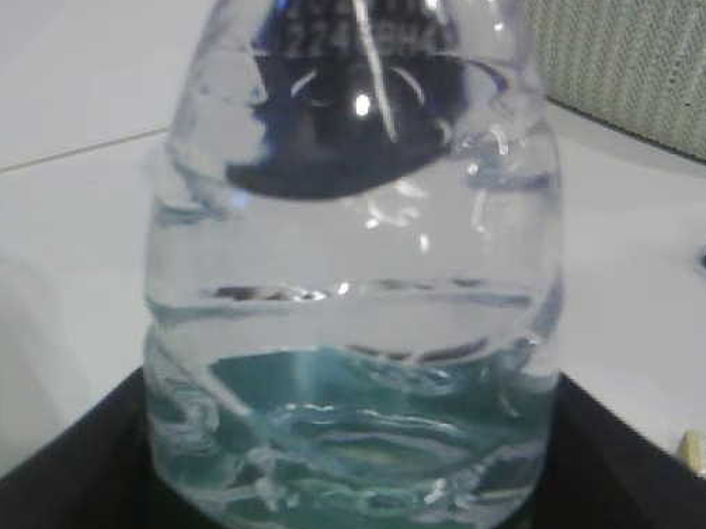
[request] Please determine how far apart the spot at pixel [536, 302] and the spot at pixel [609, 254] are.
A. 26 mm B. 57 mm C. 12 mm
[reply] B
[request] Judge whether the spot at pixel [609, 305] lies more than 120 mm away from the camera.
A. No B. Yes
[reply] B
[request] Now find how far the spot at pixel [609, 305] is from the spot at pixel [104, 184].
A. 113 mm B. 225 mm
[reply] B
[request] What's the depth of the spot at pixel [187, 0] in this frame?
A. 529 mm B. 257 mm
[reply] A
[request] How far is the spot at pixel [42, 250] from me, looking through this camera?
A. 158 mm B. 273 mm
[reply] B
[request] Which of these two is further from the camera: the spot at pixel [536, 302], the spot at pixel [183, 52]?
A. the spot at pixel [536, 302] B. the spot at pixel [183, 52]
[reply] B
[request] The spot at pixel [104, 184] — depth?
A. 316 mm B. 555 mm
[reply] A
